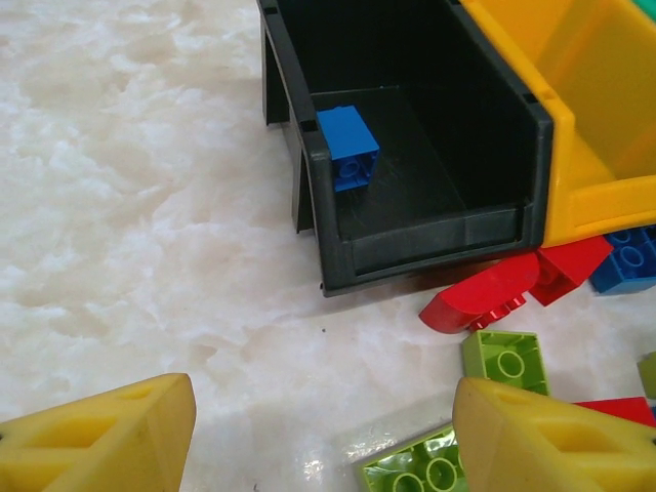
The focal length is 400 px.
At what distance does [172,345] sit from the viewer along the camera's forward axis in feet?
0.669

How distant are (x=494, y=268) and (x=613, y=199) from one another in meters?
0.079

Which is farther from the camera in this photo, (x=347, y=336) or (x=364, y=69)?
(x=364, y=69)

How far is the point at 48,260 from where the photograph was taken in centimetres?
21.9

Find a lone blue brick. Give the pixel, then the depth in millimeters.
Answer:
(346,149), 229 millimeters

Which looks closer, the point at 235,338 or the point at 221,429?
the point at 221,429

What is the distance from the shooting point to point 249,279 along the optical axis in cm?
22.6

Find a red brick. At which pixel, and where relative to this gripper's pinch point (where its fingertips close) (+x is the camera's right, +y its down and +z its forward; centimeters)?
(482, 297), offset (7.9, -1.0, 10.6)

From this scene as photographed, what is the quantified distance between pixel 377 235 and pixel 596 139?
21.3 cm

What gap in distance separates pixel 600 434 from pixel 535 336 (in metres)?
0.147

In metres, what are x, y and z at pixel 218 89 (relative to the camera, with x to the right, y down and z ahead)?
(-0.075, -0.117, 0.295)

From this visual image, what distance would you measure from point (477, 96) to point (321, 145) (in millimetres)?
116

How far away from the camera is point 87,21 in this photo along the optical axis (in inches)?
12.49

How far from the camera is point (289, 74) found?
18.9 centimetres

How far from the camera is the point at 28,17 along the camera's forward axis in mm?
311

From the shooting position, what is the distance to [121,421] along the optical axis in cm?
6.8

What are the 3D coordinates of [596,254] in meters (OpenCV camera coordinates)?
(0.152, 0.003, 0.220)

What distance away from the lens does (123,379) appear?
194 mm

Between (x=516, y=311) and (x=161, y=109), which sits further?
(x=161, y=109)

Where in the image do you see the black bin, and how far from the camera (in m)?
(431, 241), 0.197 m
